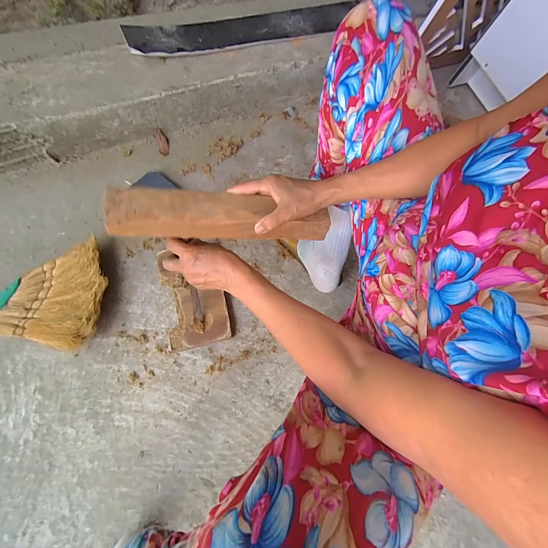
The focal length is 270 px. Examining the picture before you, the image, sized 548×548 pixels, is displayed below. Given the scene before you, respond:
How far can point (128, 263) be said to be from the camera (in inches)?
23.04

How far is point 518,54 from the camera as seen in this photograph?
2.311ft

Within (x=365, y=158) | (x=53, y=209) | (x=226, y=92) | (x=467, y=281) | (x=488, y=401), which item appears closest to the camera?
(x=488, y=401)

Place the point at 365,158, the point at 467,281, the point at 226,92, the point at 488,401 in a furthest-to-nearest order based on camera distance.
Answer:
the point at 226,92 → the point at 365,158 → the point at 467,281 → the point at 488,401

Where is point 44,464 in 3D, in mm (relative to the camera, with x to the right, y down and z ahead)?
(-383, 318, 457)

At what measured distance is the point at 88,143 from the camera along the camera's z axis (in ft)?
1.99

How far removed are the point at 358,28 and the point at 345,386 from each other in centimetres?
44.7

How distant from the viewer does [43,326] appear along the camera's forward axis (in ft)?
1.61

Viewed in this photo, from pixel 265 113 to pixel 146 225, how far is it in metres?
0.55

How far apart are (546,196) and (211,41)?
2.356 feet

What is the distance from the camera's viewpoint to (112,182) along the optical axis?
63.2cm

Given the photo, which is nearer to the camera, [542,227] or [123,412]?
[542,227]

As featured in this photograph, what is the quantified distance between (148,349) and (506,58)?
1.13 meters

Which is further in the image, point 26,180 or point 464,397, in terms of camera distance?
point 26,180

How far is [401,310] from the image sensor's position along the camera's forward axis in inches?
12.03

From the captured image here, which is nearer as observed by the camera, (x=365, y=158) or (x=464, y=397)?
(x=464, y=397)

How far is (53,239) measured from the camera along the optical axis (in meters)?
0.57

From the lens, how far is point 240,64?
628 millimetres

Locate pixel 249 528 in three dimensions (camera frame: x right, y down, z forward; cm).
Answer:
(-1.6, 16.6, 17.9)

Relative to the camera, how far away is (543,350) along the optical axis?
155 millimetres

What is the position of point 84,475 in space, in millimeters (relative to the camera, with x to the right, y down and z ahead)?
(-321, 341, 464)

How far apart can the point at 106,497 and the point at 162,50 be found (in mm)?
859

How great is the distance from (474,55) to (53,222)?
3.705 ft
